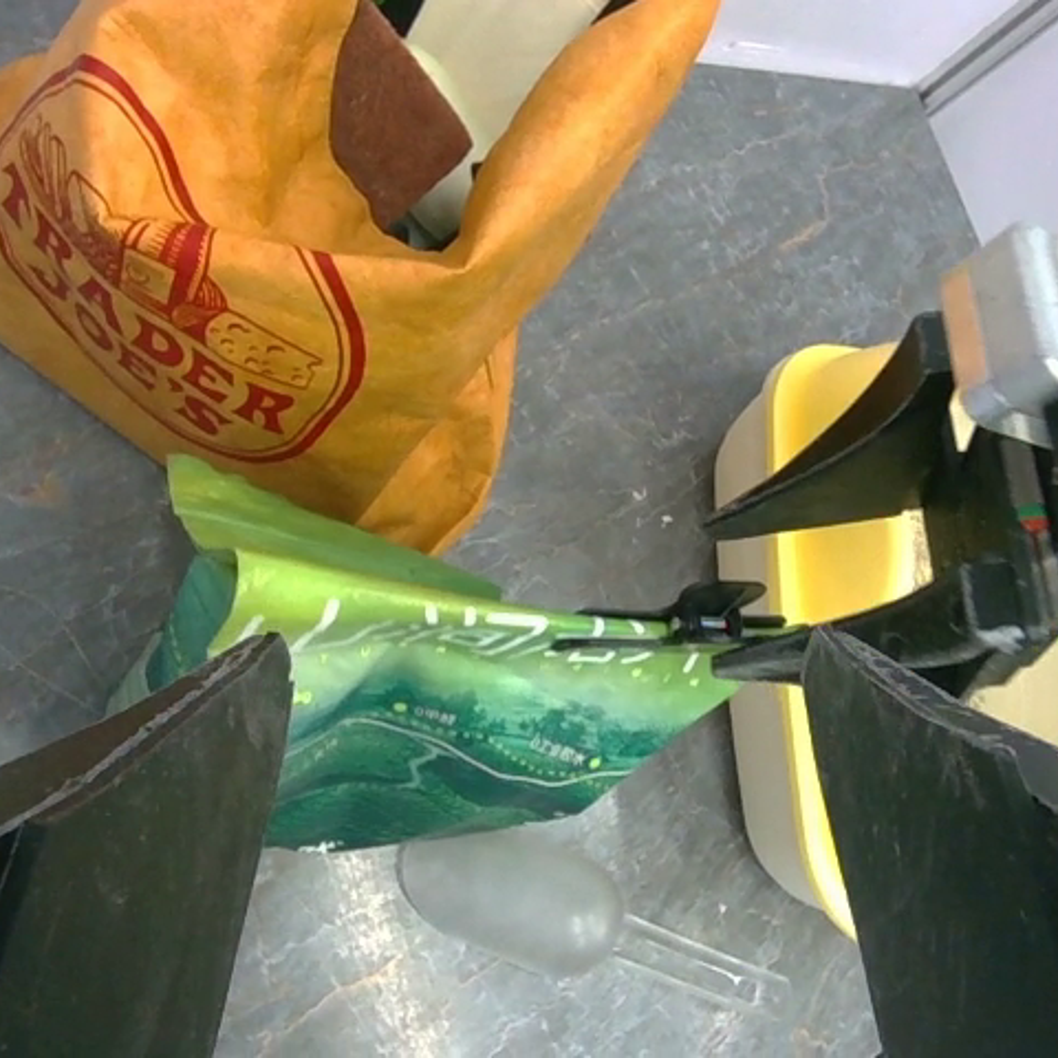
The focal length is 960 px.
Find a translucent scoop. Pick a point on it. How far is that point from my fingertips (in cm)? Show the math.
Where the fingertips would meet: at (548, 651), depth ≈ 14.9 cm
Translucent scoop: at (508, 891), depth ≈ 47.3 cm
Forward = object depth − fingertip depth = 47.3 − 14.9 = 32.4 cm
Right of the fingertips ≈ -2.4 cm
Down from the fingertips ≈ 16.1 cm
Straight-line distance = √(forward² + right² + down²) = √(32.4² + (-2.4)² + 16.1²) = 36.3 cm
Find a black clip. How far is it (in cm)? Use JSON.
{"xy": [704, 618], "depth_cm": 32.8}
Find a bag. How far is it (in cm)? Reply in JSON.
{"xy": [150, 241], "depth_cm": 28.5}
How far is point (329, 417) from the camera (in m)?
0.355
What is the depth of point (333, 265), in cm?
29.3
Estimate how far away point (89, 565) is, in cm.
42.4
